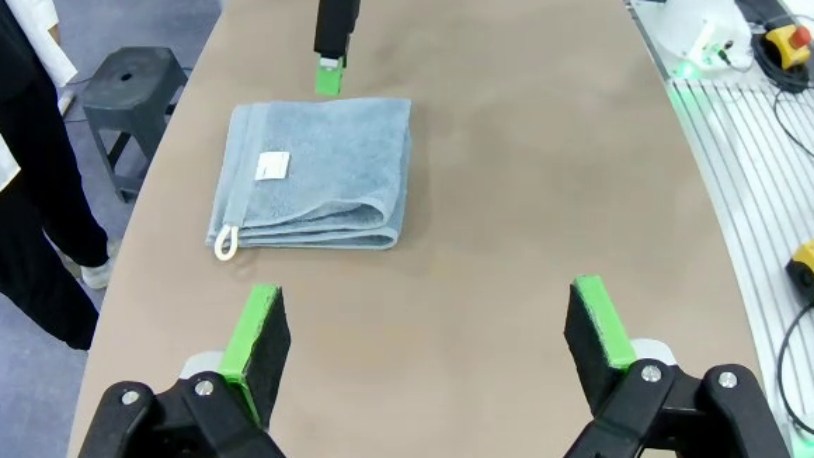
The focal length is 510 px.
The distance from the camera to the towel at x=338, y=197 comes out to 47 cm.
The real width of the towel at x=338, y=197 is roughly 19 cm.
